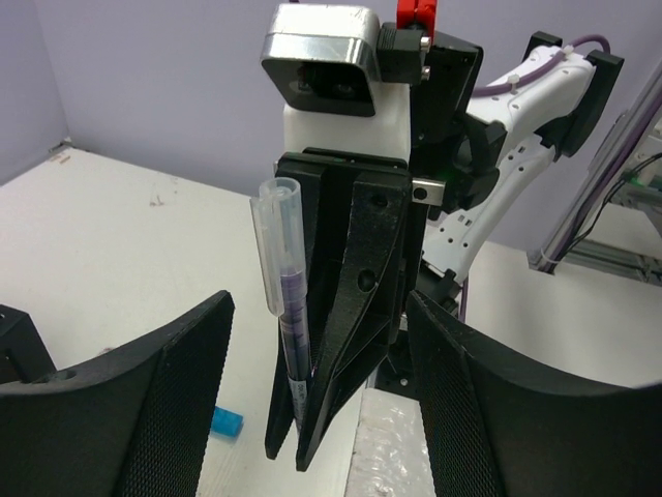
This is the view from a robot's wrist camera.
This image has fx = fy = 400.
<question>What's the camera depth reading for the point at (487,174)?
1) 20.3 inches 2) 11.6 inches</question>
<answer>2</answer>
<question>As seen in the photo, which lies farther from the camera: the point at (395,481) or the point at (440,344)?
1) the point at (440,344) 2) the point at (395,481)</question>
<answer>2</answer>
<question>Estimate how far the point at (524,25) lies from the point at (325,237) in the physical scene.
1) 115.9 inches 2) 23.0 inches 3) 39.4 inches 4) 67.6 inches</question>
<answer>2</answer>
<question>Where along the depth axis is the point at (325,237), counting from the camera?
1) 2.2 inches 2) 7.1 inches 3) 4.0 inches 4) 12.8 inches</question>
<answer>2</answer>
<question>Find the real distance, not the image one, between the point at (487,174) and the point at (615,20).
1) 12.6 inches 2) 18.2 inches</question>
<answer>2</answer>
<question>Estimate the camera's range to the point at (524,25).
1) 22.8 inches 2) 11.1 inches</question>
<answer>1</answer>
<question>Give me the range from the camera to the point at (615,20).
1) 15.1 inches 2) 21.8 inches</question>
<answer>2</answer>
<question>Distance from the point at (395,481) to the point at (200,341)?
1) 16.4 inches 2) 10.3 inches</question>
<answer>1</answer>
